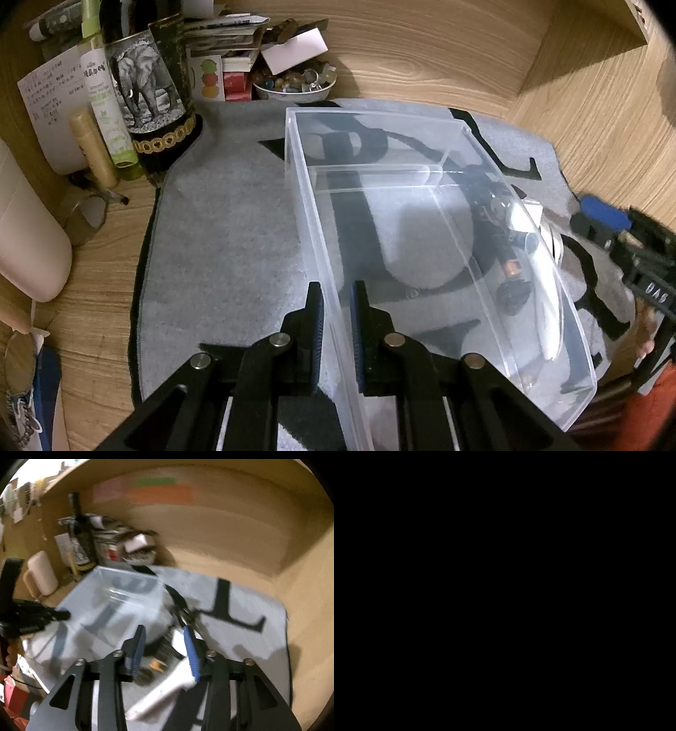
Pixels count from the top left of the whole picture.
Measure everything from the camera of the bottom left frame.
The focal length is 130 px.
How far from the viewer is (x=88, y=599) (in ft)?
0.851

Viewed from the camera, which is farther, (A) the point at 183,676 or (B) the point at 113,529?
(B) the point at 113,529

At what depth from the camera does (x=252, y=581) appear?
35.6cm

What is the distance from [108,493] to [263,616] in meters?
0.631

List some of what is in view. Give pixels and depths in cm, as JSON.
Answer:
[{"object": "bin", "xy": [108, 601], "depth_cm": 29.4}]

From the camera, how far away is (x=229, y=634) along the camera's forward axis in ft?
0.754

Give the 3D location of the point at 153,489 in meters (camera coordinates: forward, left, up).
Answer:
(0.289, 0.031, 0.328)

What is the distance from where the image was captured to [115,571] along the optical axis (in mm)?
254

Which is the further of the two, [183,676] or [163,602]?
[163,602]

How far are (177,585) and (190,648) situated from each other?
10.25 inches

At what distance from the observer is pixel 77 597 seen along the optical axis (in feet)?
0.735

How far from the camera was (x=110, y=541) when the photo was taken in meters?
0.336

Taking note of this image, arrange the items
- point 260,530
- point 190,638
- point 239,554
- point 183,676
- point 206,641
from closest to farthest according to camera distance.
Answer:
1. point 190,638
2. point 183,676
3. point 206,641
4. point 260,530
5. point 239,554

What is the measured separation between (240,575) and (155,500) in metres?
0.363

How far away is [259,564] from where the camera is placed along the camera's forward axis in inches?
12.37

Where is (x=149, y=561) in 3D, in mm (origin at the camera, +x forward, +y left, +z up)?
(383, 42, 111)

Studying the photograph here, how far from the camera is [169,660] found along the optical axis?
0.651 ft

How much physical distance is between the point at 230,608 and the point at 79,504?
0.487 metres
